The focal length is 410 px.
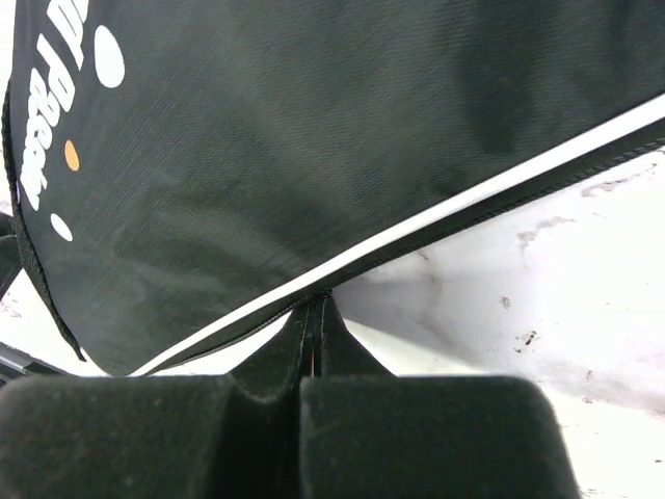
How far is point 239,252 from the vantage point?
11.8 centimetres

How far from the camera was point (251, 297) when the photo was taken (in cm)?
12.7

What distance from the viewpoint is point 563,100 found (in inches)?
2.90

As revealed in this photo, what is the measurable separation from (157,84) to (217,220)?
0.037 meters

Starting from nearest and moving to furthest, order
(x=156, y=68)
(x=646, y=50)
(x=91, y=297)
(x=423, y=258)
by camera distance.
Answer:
(x=646, y=50) → (x=156, y=68) → (x=423, y=258) → (x=91, y=297)

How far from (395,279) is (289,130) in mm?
61

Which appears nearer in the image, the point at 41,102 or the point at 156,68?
the point at 156,68

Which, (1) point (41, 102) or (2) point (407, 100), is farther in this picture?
(1) point (41, 102)

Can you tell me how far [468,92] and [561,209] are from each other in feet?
0.136

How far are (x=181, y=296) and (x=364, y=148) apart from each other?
0.289ft

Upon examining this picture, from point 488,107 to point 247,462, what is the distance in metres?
0.072

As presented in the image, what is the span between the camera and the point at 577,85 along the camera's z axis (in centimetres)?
7.2

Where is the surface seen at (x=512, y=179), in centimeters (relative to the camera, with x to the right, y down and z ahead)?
(3.6, -1.5, 8.3)

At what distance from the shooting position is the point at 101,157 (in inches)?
4.72

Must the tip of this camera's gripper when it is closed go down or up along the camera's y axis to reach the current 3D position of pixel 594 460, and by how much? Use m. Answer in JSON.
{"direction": "down", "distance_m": 0.047}

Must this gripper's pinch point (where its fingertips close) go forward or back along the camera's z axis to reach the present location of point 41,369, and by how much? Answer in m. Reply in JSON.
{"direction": "forward", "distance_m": 0.218}

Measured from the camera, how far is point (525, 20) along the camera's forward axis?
2.80 inches

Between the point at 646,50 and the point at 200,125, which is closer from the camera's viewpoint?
the point at 646,50

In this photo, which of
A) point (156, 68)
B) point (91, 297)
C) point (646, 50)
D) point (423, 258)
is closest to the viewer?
point (646, 50)

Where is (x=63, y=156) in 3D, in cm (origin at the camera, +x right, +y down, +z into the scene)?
(-8.7, -3.0, 12.9)

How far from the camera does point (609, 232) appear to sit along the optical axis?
0.314 ft

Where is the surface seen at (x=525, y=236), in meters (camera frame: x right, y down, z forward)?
(0.049, -0.004, 0.106)

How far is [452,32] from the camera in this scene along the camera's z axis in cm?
7.4

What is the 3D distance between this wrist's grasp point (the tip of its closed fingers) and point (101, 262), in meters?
0.082

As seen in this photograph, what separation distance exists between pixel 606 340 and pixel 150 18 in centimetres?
14.0

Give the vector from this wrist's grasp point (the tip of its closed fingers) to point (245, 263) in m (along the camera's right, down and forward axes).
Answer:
(-0.020, -0.016, -0.029)

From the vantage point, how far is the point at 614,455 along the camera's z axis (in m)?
0.125
